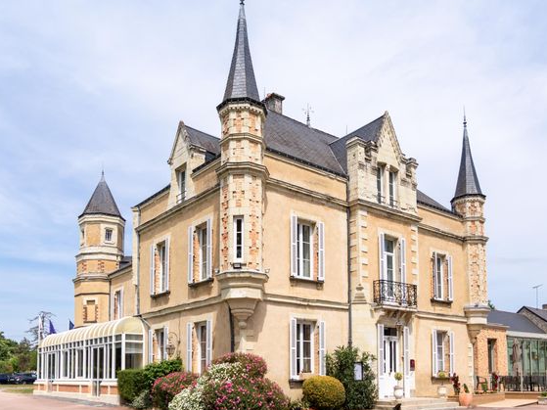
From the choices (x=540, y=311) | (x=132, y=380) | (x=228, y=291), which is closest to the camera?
(x=228, y=291)

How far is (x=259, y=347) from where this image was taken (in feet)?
60.5

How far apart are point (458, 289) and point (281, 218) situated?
420 inches

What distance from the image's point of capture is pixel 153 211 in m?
25.2

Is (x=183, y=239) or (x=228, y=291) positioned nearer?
(x=228, y=291)

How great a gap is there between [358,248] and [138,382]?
29.4 feet

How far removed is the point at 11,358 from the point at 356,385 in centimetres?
5722

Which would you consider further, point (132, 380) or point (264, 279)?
point (132, 380)

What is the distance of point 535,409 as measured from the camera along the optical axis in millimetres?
20877

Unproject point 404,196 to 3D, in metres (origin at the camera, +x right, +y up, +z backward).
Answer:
(5.04, 0.34, -24.11)

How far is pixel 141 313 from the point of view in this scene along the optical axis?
2520 centimetres

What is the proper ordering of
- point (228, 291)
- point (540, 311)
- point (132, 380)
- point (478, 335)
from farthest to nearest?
1. point (540, 311)
2. point (478, 335)
3. point (132, 380)
4. point (228, 291)

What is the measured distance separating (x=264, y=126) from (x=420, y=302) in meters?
9.09

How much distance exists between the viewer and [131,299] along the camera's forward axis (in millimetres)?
28165

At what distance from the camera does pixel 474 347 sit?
27017 millimetres

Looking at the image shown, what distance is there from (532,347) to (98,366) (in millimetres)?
22604

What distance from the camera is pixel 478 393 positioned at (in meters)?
24.7

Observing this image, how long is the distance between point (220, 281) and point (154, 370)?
5.23 m

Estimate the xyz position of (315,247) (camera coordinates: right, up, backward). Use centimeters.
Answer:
(139, -139, -2078)

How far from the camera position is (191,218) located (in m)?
21.9

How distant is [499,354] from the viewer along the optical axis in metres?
29.3

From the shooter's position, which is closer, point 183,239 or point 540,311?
point 183,239

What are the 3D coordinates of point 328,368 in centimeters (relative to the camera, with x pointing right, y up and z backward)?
(175, -522, -2006)
